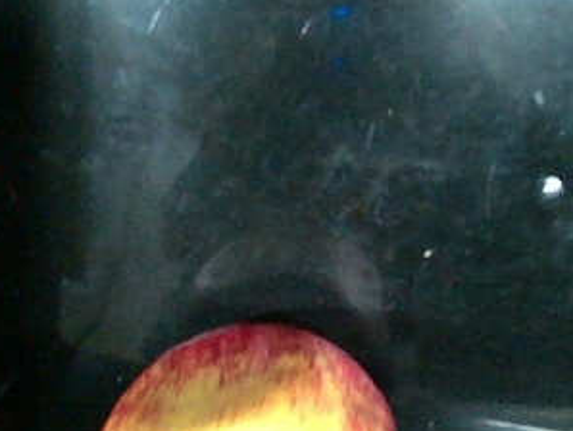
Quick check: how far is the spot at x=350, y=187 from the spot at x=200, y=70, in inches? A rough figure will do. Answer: 2 inches.
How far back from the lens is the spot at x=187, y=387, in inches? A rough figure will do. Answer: 6 inches.
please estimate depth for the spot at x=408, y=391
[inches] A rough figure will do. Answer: 8 inches.
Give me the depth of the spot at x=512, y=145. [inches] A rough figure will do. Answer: 7 inches.
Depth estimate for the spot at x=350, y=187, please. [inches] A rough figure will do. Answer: 7 inches.
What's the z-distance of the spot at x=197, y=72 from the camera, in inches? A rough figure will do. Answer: 7 inches.
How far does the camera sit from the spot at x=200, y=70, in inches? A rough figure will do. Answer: 7 inches.
